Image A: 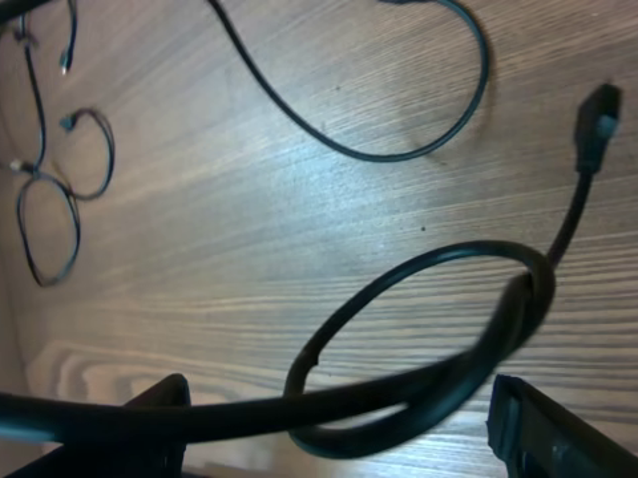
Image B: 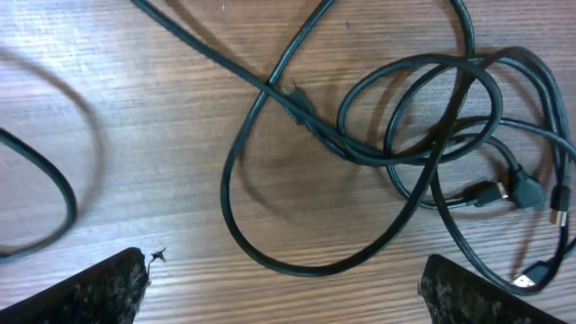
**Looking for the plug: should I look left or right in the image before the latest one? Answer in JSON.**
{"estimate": "right"}

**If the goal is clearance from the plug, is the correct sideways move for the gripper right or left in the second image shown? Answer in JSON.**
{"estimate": "left"}

